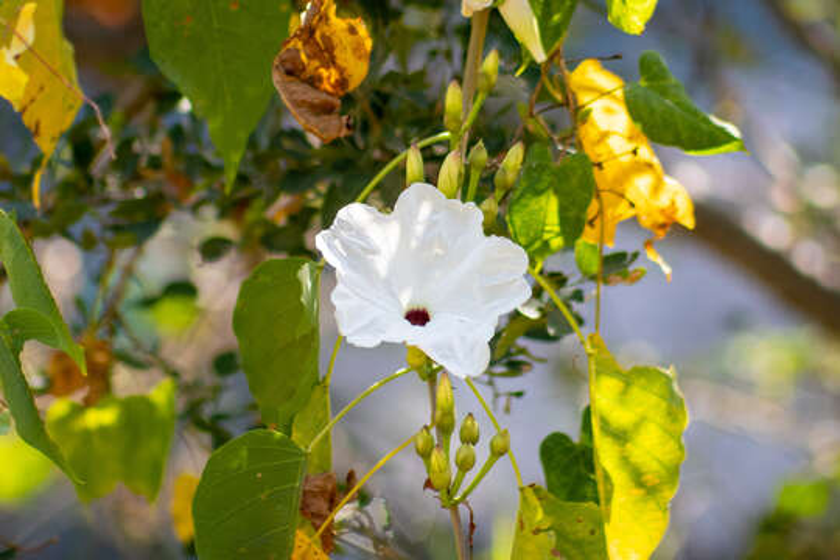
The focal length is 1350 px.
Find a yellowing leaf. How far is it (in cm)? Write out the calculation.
Location: (623, 164)
Edge pixels: (582, 63), (668, 273)
Apparent size = √((668 − 582)² + (273 − 63)²) = 227 px
Real size ≈ 8.5 cm
Depth = focal length × real size ÷ apparent size = 1350 × 8.5 ÷ 227 = 50.6 cm
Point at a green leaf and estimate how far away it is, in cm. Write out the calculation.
Location: (279, 336)
Edge pixels: (279, 427), (280, 260)
Apparent size = √((280 − 279)² + (427 − 260)²) = 167 px
Real size ≈ 5.7 cm
Depth = focal length × real size ÷ apparent size = 1350 × 5.7 ÷ 167 = 46.1 cm
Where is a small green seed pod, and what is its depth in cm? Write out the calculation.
Location: (453, 108)
Edge pixels: (451, 133), (455, 81)
Apparent size = √((455 − 451)² + (133 − 81)²) = 52 px
Real size ≈ 1.7 cm
Depth = focal length × real size ÷ apparent size = 1350 × 1.7 ÷ 52 = 44.1 cm
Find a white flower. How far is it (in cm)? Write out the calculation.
Location: (423, 277)
Edge pixels: (316, 237), (511, 310)
Apparent size = √((511 − 316)² + (310 − 237)²) = 208 px
Real size ≈ 6.6 cm
Depth = focal length × real size ÷ apparent size = 1350 × 6.6 ÷ 208 = 42.8 cm
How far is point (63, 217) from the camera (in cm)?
65.3
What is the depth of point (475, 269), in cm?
42.9
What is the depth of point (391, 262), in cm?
43.7
